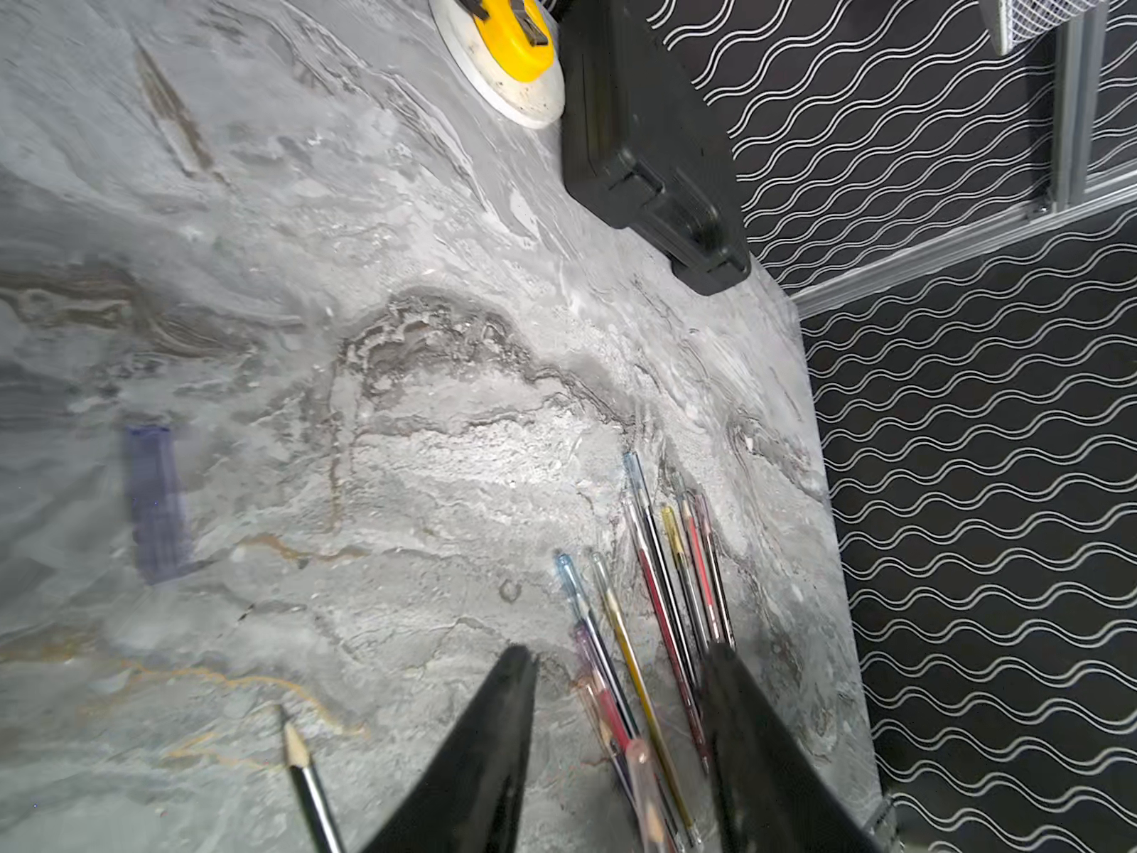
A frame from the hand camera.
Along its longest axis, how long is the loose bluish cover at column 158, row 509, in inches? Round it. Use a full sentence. The physical length of the loose bluish cover at column 158, row 509 comes to roughly 2 in.
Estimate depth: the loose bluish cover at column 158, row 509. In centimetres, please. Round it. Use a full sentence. Measured from the camera, the loose bluish cover at column 158, row 509 is 16 cm away.
